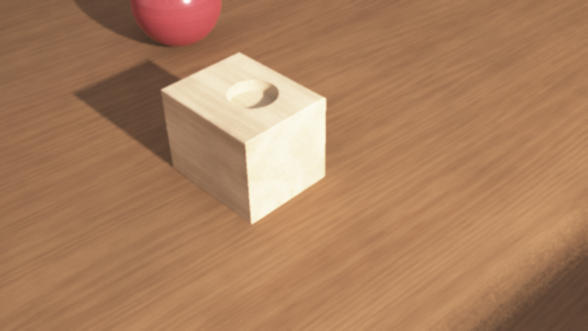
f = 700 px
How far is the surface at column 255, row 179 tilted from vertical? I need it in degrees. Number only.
0

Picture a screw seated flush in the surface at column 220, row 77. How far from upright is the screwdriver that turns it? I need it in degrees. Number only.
0

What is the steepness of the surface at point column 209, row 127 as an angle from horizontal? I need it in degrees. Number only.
89

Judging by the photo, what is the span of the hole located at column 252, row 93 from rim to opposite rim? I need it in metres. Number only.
0.024

